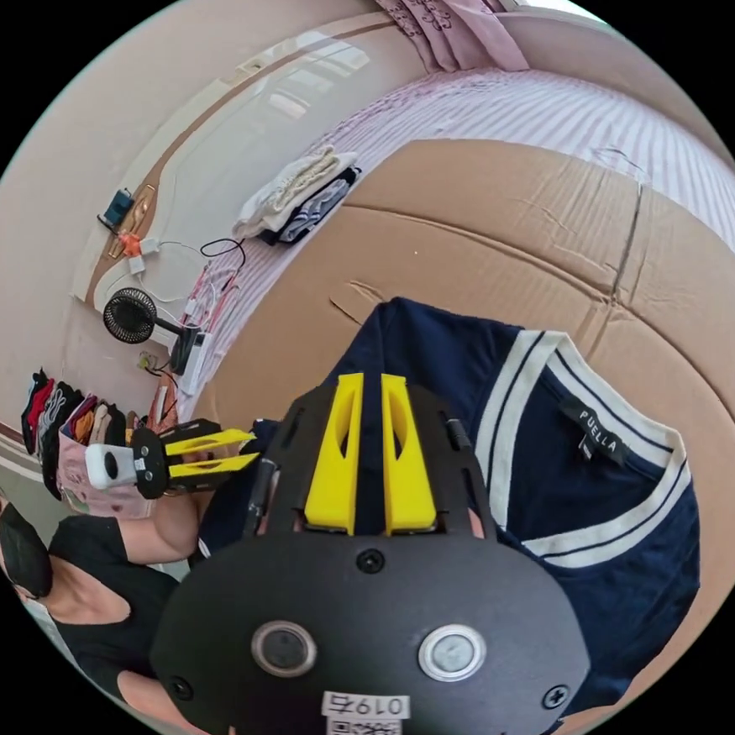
In this image, the depth of the spot at (354, 350) is roughly 0.502 m.
From the spot at (354, 350) to the spot at (399, 346) it is 0.101 m.
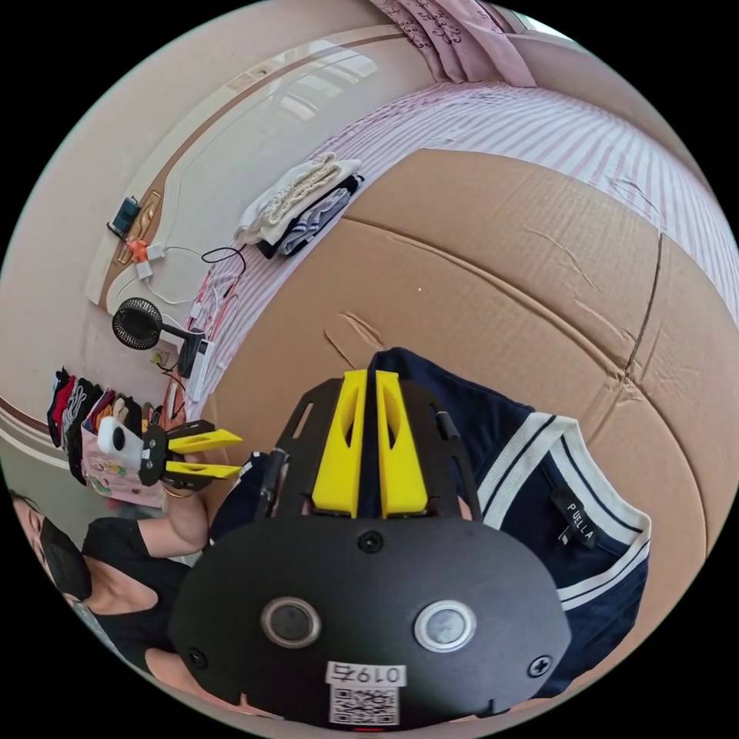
In this image, the depth of the spot at (267, 293) is roughly 0.808 m.
From the spot at (402, 202) to the spot at (315, 199) it is 0.376 m.
